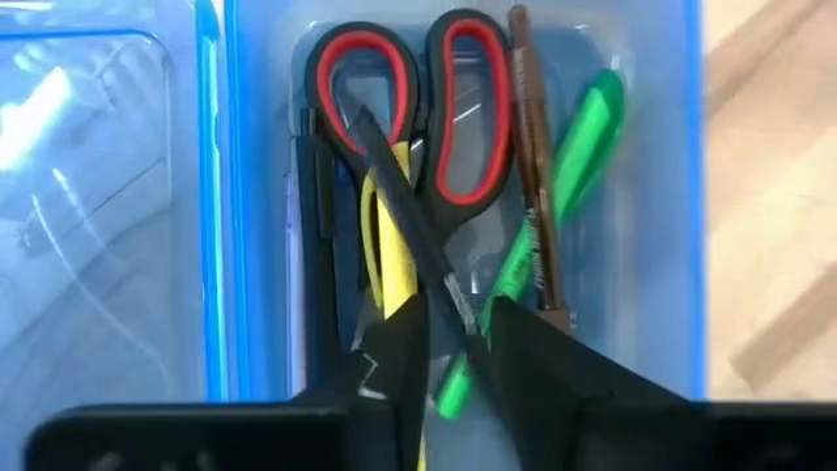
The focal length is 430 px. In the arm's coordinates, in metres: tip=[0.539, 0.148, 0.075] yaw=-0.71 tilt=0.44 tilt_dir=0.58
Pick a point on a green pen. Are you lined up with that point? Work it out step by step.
Green pen: pixel (560, 199)
Spot straight below the gripper: (440, 303)
Offset right in the image: about 0.045 m
Offset up in the image: about 0.037 m
Image right, in the arm's axes = (cos(yaw), sin(yaw)) = (cos(-0.71), sin(-0.71)) = (0.758, -0.652)
Image up, in the arm's axes = (-sin(yaw), cos(yaw)) = (0.652, 0.758)
Move = offset right * image right + offset up * image up = 0.045 * (0.758, -0.652) + 0.037 * (0.652, 0.758) = (0.058, -0.001) m
Goal = tip + move = (0.539, 0.148) + (0.058, -0.001) = (0.597, 0.147) m
Distance to move = sqrt(0.058^2 + (-0.001)^2) = 0.058 m
Lined up (within 0.02 m)? 0.058 >= 0.02, so no
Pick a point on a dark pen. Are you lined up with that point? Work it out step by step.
Dark pen: pixel (412, 229)
Spot straight below the gripper: (440, 303)
Offset right in the image: about -0.010 m
Offset up in the image: about 0.024 m
Image right, in the arm's axes = (cos(yaw), sin(yaw)) = (cos(-0.71), sin(-0.71)) = (0.758, -0.652)
Image up, in the arm's axes = (-sin(yaw), cos(yaw)) = (0.652, 0.758)
Move = offset right * image right + offset up * image up = -0.010 * (0.758, -0.652) + 0.024 * (0.652, 0.758) = (0.008, 0.025) m
Goal = tip + move = (0.539, 0.148) + (0.008, 0.025) = (0.547, 0.173) m
Distance to move = sqrt(0.008^2 + 0.025^2) = 0.026 m
Lined up (within 0.02 m)? 0.026 >= 0.02, so no
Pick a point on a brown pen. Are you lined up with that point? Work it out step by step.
Brown pen: pixel (526, 156)
Spot straight below the gripper: (440, 303)
Offset right in the image: about 0.030 m
Offset up in the image: about 0.051 m
Image right, in the arm's axes = (cos(yaw), sin(yaw)) = (cos(-0.71), sin(-0.71)) = (0.758, -0.652)
Image up, in the arm's axes = (-sin(yaw), cos(yaw)) = (0.652, 0.758)
Move = offset right * image right + offset up * image up = 0.030 * (0.758, -0.652) + 0.051 * (0.652, 0.758) = (0.056, 0.019) m
Goal = tip + move = (0.539, 0.148) + (0.056, 0.019) = (0.595, 0.167) m
Distance to move = sqrt(0.056^2 + 0.019^2) = 0.059 m
Lined up (within 0.02 m)? 0.059 >= 0.02, so no
